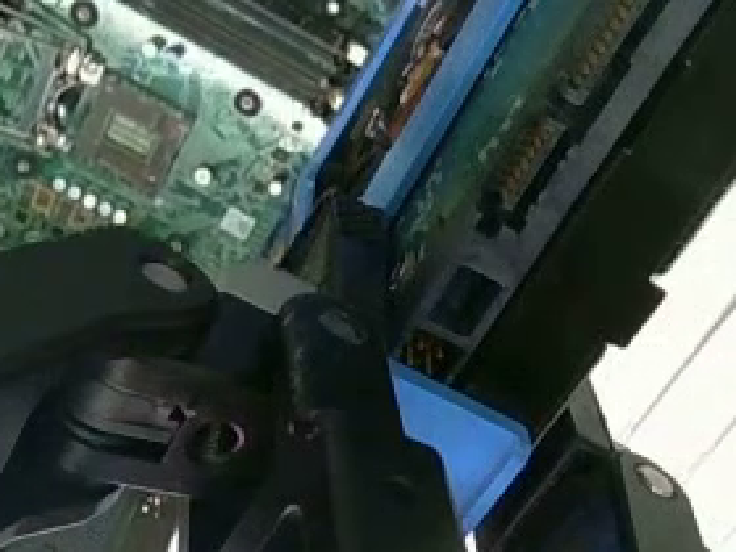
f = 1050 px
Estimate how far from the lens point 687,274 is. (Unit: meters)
Estimated at 0.482 meters.
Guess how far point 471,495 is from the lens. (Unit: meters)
I'd say 0.130 meters.
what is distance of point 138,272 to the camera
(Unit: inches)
4.4 inches or so.
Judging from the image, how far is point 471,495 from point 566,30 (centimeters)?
The distance is about 5.7 centimeters.
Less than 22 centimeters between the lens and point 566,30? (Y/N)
Y
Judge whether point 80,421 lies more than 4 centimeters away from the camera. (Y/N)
Y
